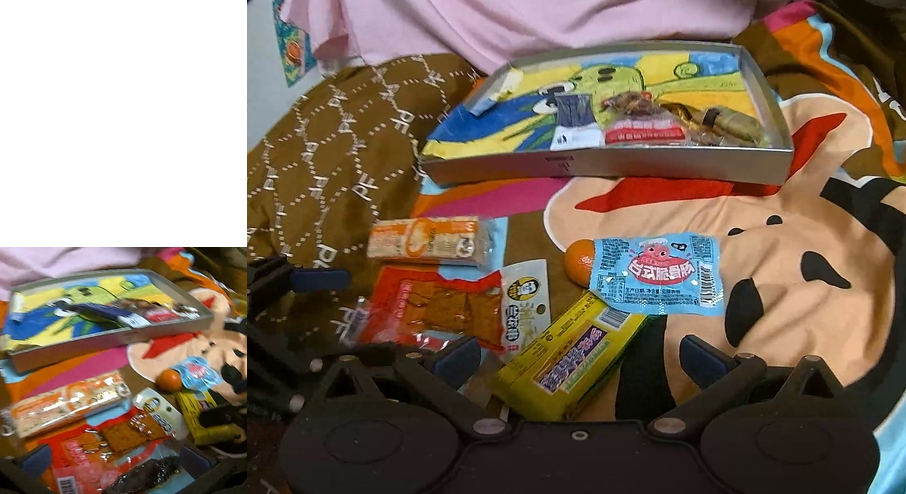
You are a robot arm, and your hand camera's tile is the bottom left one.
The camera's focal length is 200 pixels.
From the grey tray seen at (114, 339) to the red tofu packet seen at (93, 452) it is 0.159 m.
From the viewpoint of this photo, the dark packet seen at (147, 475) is 0.157 m away.
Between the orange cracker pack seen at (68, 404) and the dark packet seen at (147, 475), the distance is 0.100 m.
